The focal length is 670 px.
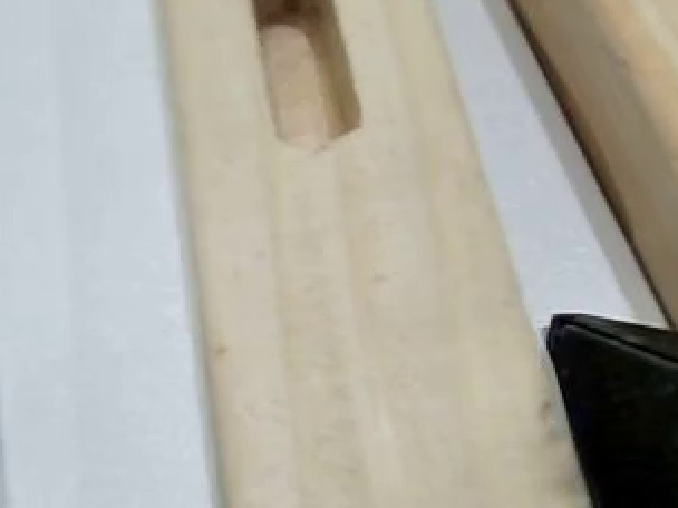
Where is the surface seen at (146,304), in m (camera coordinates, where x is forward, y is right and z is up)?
(0.104, -0.030, -0.008)

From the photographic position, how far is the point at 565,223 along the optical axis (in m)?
0.11

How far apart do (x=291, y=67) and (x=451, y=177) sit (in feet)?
0.10

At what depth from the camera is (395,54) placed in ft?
0.33

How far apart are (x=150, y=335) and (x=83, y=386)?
0.041ft

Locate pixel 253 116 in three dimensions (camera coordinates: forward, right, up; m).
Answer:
(0.095, -0.012, 0.019)

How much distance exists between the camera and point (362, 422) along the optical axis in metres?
0.08

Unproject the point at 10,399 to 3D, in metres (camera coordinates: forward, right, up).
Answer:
(0.097, -0.049, -0.022)

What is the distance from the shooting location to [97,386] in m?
0.10

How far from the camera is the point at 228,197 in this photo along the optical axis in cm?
8.9

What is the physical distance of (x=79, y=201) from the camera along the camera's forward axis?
11.2 cm

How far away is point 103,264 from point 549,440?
0.07 meters

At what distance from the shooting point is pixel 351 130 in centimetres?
9.7

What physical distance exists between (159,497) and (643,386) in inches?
2.52

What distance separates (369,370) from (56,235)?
0.06 m

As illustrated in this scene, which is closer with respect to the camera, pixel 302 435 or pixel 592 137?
pixel 302 435

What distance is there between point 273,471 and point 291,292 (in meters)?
0.02

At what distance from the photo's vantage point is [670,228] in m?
0.10

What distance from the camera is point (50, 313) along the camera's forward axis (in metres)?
0.10
